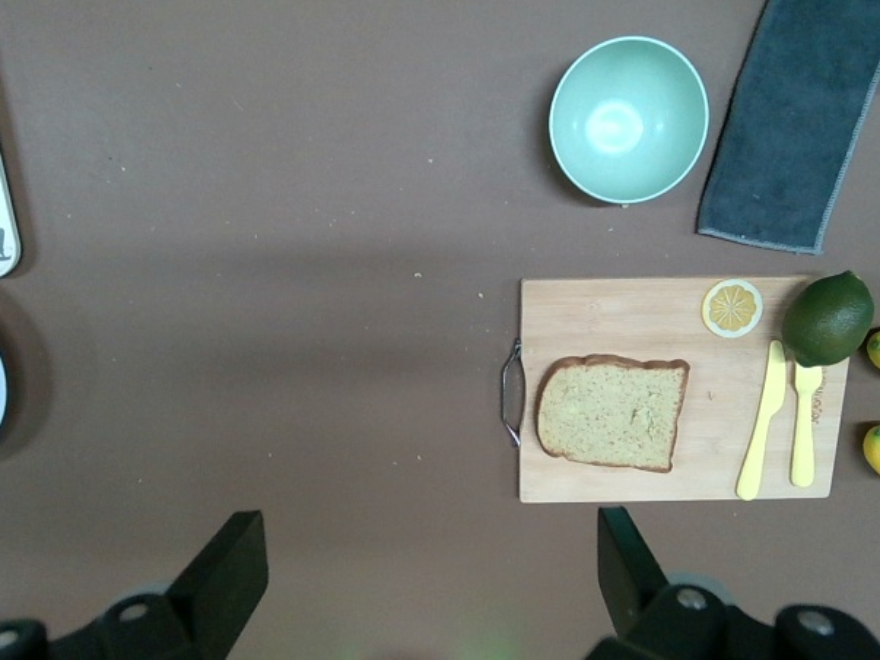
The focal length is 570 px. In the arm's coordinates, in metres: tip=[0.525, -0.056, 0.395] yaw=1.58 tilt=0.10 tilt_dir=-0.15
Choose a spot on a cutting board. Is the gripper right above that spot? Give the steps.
Cutting board: at (634, 317)
Where the gripper would land: (461, 285)
Gap right in the image ≈ 0.167 m
Gap up in the image ≈ -0.033 m
Image right, in the arm's axes = (cos(yaw), sin(yaw)) = (cos(1.58), sin(1.58)) = (-0.009, 1.000)
Image up, in the arm's axes = (-sin(yaw), cos(yaw)) = (-1.000, -0.009)
Move = gap right · image right + gap up · image up = 0.167 · (-0.009, 1.000) + (-0.033) · (-1.000, -0.009) = (0.031, 0.167) m
Goal = tip + move = (0.525, -0.056) + (0.031, 0.167) = (0.556, 0.111) m
Length of the move = √(0.031² + 0.167²) = 0.170 m
Lined up (within 0.02 m)? 0.170 ≥ 0.02, so no
